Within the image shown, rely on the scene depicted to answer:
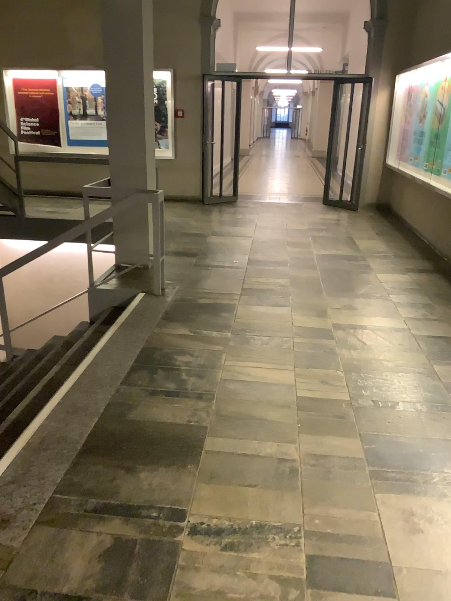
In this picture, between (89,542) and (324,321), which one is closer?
(89,542)

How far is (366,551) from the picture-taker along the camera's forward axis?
6.04 ft

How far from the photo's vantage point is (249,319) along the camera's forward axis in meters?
3.95

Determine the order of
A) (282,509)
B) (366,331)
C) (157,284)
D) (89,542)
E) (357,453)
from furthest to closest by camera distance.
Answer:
(157,284) → (366,331) → (357,453) → (282,509) → (89,542)

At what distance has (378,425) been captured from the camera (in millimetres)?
2607

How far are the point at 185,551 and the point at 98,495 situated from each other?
0.47 meters

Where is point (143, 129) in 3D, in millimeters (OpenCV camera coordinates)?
(-780, -1583, 4793)

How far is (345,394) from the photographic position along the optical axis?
114 inches

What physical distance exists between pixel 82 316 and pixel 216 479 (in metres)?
2.79

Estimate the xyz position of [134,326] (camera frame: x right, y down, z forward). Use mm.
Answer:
(-685, 245, 3771)

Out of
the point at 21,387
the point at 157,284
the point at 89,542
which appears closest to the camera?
the point at 89,542

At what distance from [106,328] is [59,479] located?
6.00ft

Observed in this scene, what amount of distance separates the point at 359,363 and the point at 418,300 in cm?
148

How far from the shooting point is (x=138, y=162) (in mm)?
4844

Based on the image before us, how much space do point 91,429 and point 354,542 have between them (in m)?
1.34

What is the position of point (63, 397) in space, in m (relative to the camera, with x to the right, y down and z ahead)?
(-0.91, 0.58, 2.81)

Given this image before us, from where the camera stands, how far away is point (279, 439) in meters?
2.49

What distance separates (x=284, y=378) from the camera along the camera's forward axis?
3080 mm

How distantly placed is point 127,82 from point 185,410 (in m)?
3.34

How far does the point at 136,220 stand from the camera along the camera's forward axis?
4414 millimetres

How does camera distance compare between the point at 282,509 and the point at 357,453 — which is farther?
the point at 357,453

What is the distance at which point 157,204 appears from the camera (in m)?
4.45

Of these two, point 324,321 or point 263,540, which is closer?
point 263,540
